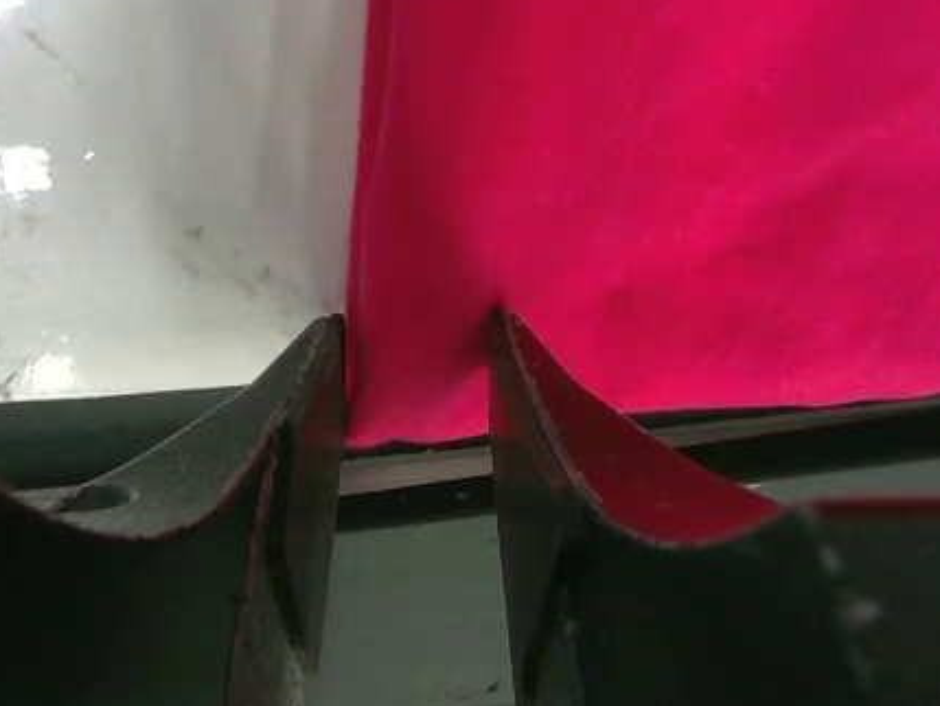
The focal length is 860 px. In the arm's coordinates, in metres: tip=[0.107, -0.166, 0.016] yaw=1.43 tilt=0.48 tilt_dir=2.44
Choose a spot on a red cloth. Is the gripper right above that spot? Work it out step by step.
Red cloth: pixel (739, 33)
Spot straight below the gripper: (407, 326)
Error right in the picture ≈ 0.057 m
Error up in the picture ≈ 0.048 m
Picture right, in the arm's axes = (cos(yaw), sin(yaw)) = (cos(1.43), sin(1.43)) = (0.140, 0.990)
Picture up, in the arm's axes = (-sin(yaw), cos(yaw)) = (-0.990, 0.140)
Move = error right · picture right + error up · picture up = 0.057 · (0.140, 0.990) + 0.048 · (-0.990, 0.140) = (-0.040, 0.063) m
Goal = tip + move = (0.107, -0.166) + (-0.040, 0.063) = (0.067, -0.103) m
Distance to move = √((-0.040)² + 0.063²) = 0.075 m
Lined up (within 0.02 m)? 0.075 ≥ 0.02, so no
